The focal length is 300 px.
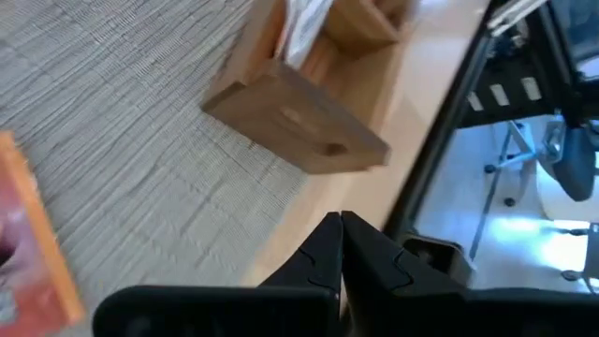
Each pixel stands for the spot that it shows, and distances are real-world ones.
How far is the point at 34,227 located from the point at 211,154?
3.00 inches

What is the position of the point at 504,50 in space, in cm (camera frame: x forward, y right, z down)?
(45.8, 31.0, -18.6)

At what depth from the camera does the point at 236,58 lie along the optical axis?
0.15m

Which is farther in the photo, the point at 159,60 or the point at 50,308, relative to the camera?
the point at 159,60

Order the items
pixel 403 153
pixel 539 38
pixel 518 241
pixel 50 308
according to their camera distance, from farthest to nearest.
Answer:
pixel 518 241 > pixel 539 38 > pixel 403 153 > pixel 50 308

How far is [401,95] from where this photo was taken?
0.855 ft

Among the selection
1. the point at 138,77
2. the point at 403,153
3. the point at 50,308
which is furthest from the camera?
the point at 403,153

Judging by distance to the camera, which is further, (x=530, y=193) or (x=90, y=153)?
(x=530, y=193)

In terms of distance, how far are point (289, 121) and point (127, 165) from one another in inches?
3.01

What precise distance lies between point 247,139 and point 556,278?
3622mm

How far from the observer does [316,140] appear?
0.16 meters

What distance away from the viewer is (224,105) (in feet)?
0.48

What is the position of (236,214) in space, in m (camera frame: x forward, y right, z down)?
(0.166, -0.036, 0.024)

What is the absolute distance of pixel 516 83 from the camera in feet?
1.60

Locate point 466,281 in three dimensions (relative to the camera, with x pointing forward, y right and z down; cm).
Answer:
(19.7, 10.8, 7.2)

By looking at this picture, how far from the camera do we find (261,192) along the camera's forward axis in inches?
6.91

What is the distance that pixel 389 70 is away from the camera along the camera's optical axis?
0.18 m

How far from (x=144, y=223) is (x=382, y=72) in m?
0.15

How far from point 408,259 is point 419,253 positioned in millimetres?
159

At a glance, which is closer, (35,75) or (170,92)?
(35,75)

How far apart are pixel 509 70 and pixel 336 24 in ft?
1.43

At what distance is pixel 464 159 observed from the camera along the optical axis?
74.19 inches

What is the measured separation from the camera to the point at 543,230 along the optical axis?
8.660ft
